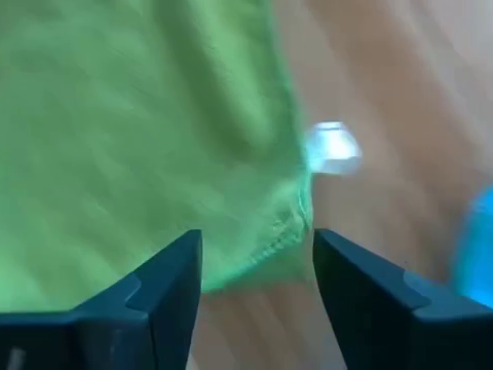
**Is the lime green towel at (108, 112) rightward of where the gripper currently is? Write 1 for yes and 0 for no.**
0

**Is the lime green towel beyond where the jaws end up after a 100 mm advance along their pointing direction? Write 1 for yes and 0 for no.**
0

**How far up or down in the gripper frame must the TCP shift to be aligned with the lime green towel?**
You need 30 mm up.

